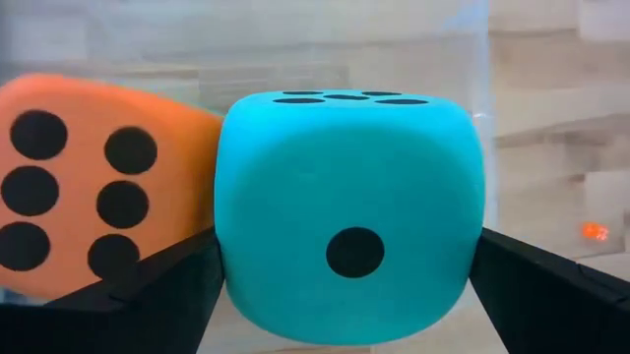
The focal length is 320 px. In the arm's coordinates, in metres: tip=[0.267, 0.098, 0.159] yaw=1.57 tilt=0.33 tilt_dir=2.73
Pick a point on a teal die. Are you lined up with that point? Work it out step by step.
Teal die: pixel (348, 182)
Spot straight below the gripper: (347, 235)
Gap right in the picture: about -0.005 m
Gap up in the picture: about 0.019 m
Picture right, in the arm's axes = (cos(yaw), sin(yaw)) = (cos(1.57), sin(1.57)) = (0.001, 1.000)
Picture up, in the arm's axes = (-sin(yaw), cos(yaw)) = (-1.000, 0.001)
Move = gap right * picture right + gap up * picture up = -0.005 * (0.001, 1.000) + 0.019 * (-1.000, 0.001) = (-0.019, -0.005) m
New position = tip + move = (0.267, 0.098) + (-0.019, -0.005) = (0.248, 0.093) m
Length of the move = sqrt((-0.019)^2 + (-0.005)^2) = 0.01965 m
Lined up (within 0.02 m)? 0.01965 < 0.02, so yes
